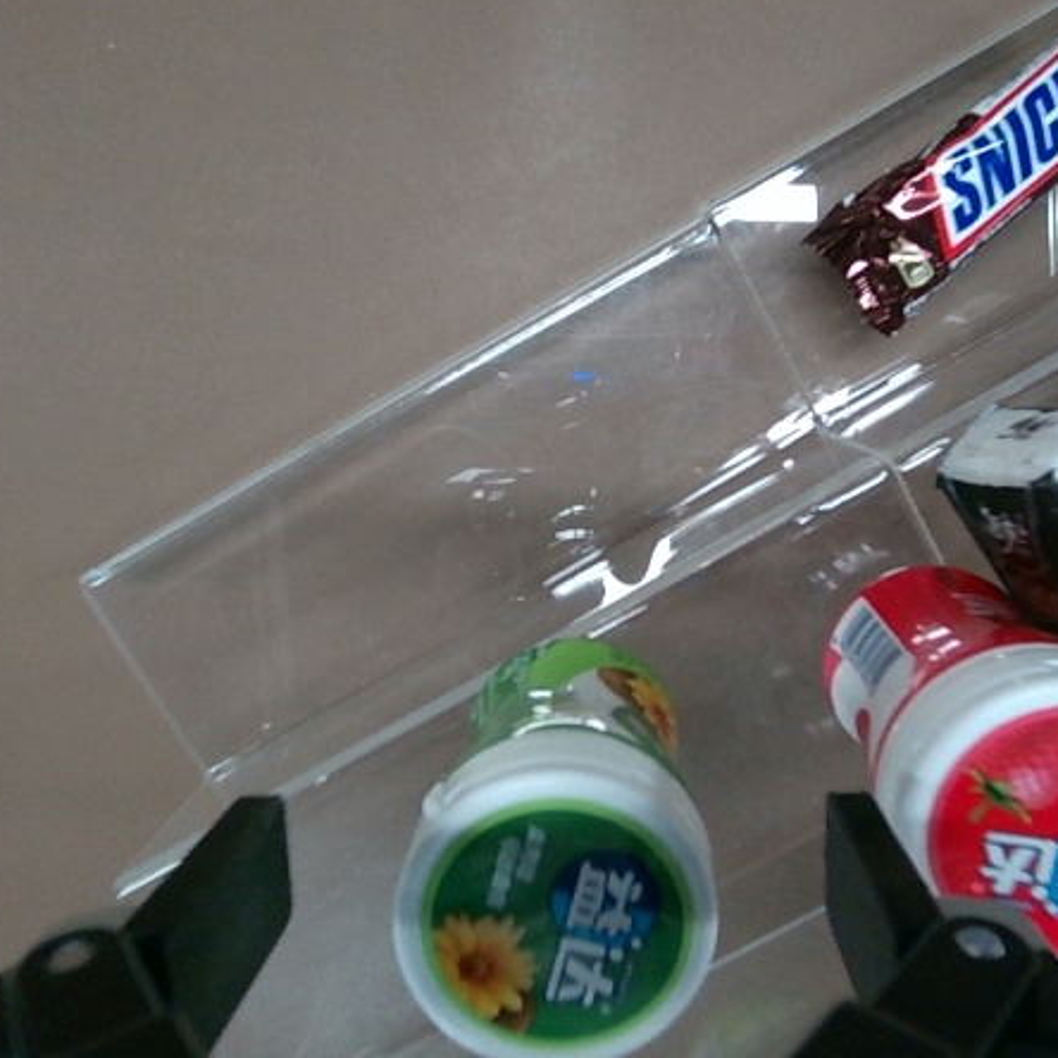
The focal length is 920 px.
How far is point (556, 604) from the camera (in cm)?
32.1
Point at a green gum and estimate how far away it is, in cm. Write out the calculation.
Location: (558, 878)
Opposite edges: (408, 848), (711, 848)
Size in pixels = 711 - 408 = 303 px
Real size ~ 5.1 cm
Distance = focal length * real size / size in pixels = 920 * 5.1 / 303 = 15.5 cm
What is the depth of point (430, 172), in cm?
30.7
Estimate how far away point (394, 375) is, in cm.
31.4
